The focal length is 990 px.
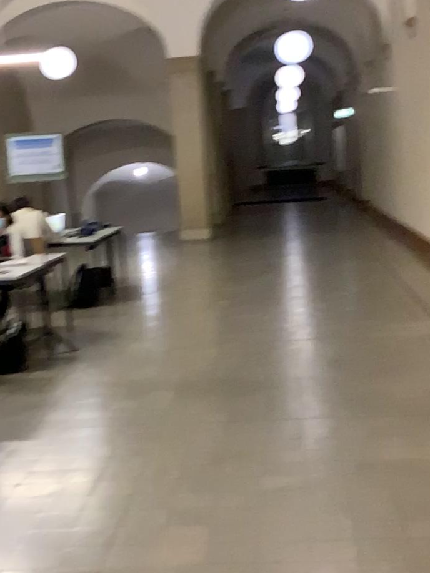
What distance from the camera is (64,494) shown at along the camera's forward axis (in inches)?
181

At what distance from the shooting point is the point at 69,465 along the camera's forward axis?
16.3 ft

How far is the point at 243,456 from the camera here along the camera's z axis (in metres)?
4.95

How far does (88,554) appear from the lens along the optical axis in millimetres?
3900

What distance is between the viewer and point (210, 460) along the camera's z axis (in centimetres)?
492
